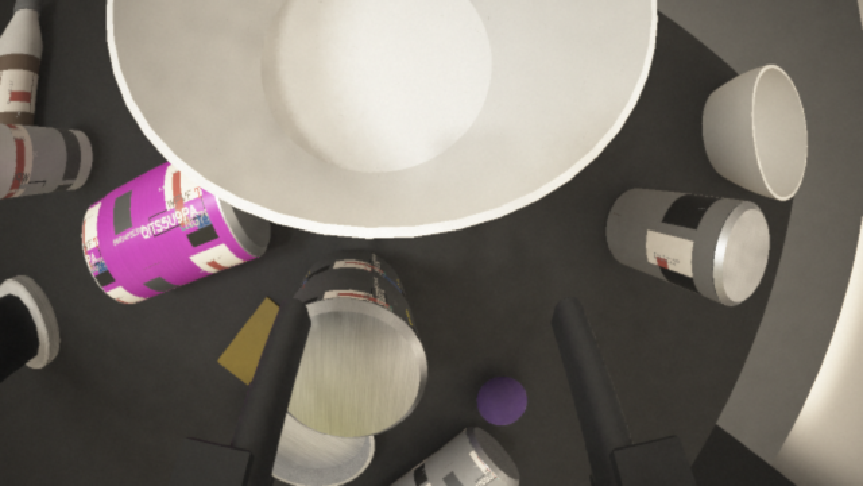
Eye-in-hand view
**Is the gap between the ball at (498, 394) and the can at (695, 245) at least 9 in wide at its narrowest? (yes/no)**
no

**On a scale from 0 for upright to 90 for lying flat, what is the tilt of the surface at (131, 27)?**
around 0°

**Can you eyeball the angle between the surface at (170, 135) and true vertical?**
around 1°

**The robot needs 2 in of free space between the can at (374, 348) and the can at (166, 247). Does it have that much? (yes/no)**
no

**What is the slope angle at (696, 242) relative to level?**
around 90°

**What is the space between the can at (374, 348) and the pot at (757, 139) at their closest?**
around 12 in

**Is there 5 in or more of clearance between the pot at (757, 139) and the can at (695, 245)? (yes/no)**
no

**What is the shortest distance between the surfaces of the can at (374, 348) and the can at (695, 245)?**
around 7 in

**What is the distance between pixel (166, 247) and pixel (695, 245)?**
around 12 in

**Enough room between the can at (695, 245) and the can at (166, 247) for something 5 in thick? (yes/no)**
yes

